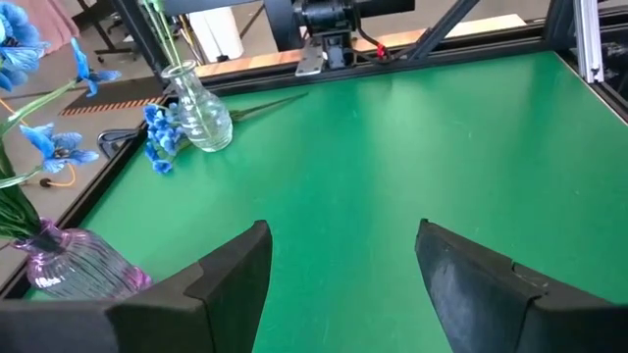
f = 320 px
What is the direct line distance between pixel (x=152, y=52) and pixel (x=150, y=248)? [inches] Measured point to point, pixel (x=152, y=52) and pixel (x=150, y=248) are 86.5 inches apart.
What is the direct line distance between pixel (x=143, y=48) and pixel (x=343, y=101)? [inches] Measured point to point, pixel (x=143, y=48) and pixel (x=343, y=101) are 84.4 inches apart.
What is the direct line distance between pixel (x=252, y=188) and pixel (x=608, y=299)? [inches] Measured point to point, pixel (x=252, y=188) and pixel (x=608, y=299) are 14.6 inches apart.
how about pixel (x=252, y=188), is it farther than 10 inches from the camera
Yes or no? Yes.
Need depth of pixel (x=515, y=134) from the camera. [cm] Measured from the camera, pixel (x=515, y=134) is 39.7 centimetres away.
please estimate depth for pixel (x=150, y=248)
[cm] The estimated depth of pixel (x=150, y=248) from the camera is 39.1 centimetres.
